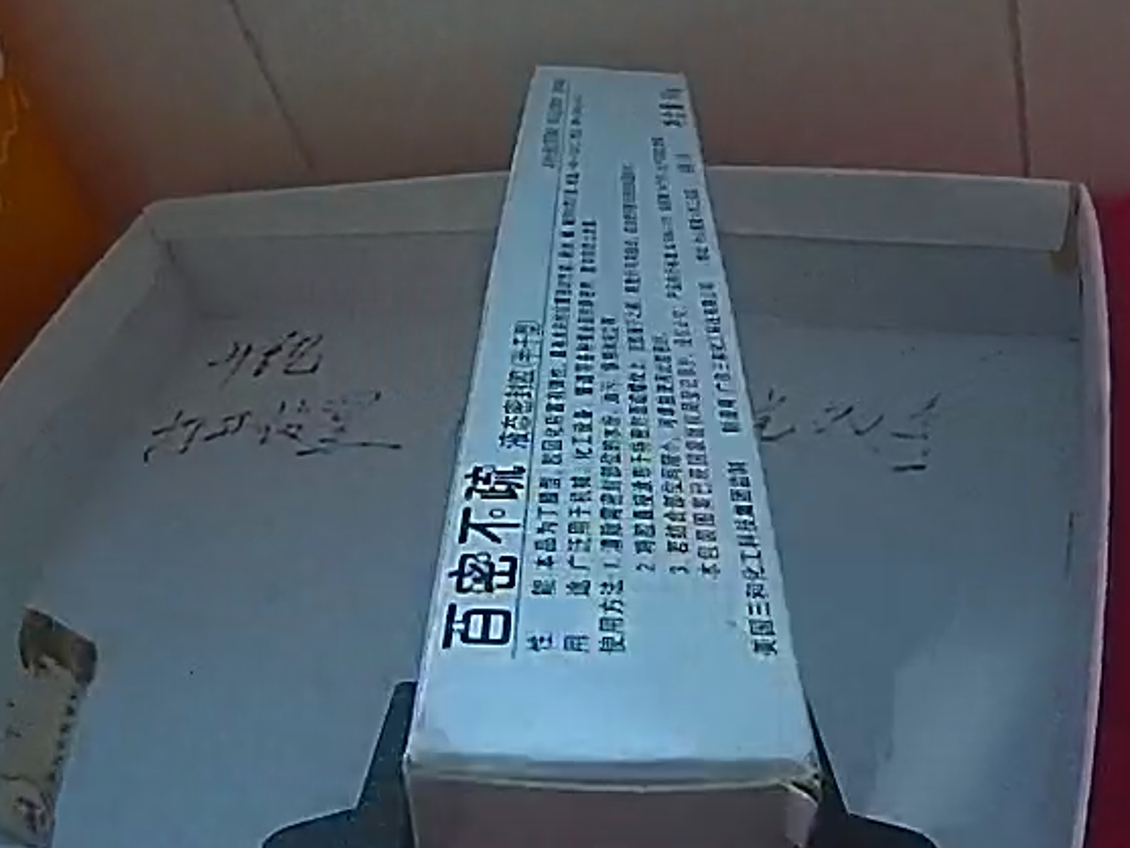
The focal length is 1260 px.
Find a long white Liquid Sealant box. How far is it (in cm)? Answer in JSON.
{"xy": [611, 767], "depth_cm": 8.2}
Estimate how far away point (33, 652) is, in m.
0.188
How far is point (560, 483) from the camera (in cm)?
10.9
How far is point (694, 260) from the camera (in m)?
0.147
